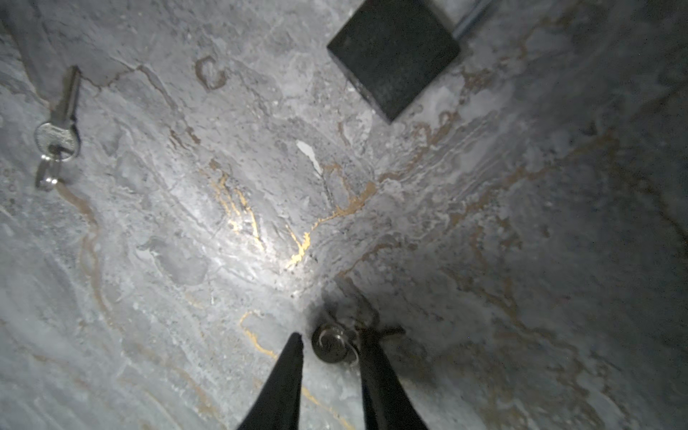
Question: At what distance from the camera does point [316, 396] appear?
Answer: 10.8 cm

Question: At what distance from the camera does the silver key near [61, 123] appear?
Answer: 10.8 cm

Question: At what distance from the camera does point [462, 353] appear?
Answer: 9.4 cm

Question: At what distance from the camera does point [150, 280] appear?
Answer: 11.5 cm

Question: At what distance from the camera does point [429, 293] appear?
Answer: 9.3 cm

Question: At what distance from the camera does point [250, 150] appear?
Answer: 9.8 cm

